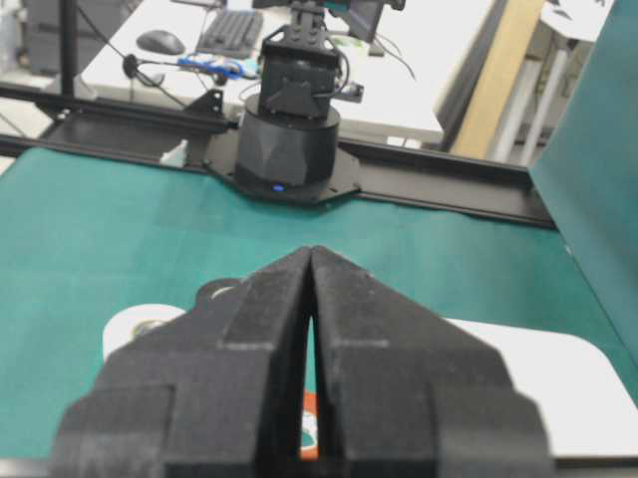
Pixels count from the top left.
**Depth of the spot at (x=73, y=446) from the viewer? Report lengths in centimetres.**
~6.4 centimetres

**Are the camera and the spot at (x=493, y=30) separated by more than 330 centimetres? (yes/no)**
no

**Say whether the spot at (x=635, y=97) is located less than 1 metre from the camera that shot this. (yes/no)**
yes

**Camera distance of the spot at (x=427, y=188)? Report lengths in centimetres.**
~90.5 centimetres

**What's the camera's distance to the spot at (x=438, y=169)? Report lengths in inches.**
~38.1 inches

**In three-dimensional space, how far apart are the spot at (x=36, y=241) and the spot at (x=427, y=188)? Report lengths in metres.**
~0.518 metres

